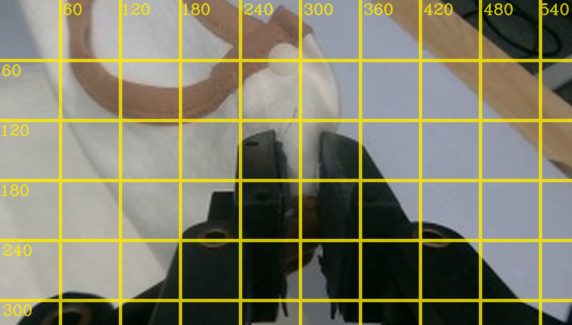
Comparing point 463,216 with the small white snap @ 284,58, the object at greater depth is point 463,216.
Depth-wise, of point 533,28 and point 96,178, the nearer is point 96,178.
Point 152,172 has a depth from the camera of 13.0 cm.
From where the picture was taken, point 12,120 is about 26.3 cm away.
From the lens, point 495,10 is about 158.2 cm away.
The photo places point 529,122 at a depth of 38.9 cm.
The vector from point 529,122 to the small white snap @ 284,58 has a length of 36.0 cm.
